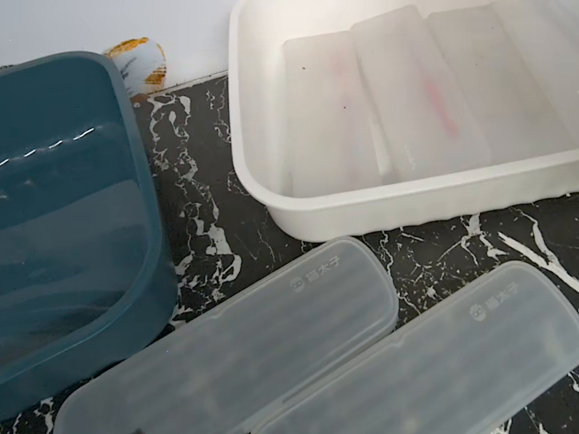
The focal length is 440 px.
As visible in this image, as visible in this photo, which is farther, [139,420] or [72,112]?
[72,112]

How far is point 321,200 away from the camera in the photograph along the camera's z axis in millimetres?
275

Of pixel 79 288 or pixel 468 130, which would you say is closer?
pixel 468 130

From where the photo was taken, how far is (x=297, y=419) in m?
0.269

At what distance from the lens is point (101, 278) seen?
1.163 feet

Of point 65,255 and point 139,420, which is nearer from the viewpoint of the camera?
point 139,420

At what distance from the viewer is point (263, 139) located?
0.354 metres

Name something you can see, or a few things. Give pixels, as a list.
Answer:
- dark teal box [139, 231]

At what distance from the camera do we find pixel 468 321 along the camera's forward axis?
26.5 cm

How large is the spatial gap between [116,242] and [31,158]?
4.80 inches

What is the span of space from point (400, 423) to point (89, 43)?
1.357 feet

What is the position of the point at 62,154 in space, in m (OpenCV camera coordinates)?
(-0.188, -0.051, 0.426)

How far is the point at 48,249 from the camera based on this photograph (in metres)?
0.380

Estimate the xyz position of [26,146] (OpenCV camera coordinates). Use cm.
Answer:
(-21.5, -5.7, 42.4)

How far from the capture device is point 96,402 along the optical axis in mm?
296

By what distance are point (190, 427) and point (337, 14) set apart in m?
0.349

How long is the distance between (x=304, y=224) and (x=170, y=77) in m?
0.271

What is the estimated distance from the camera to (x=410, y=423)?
0.252 metres
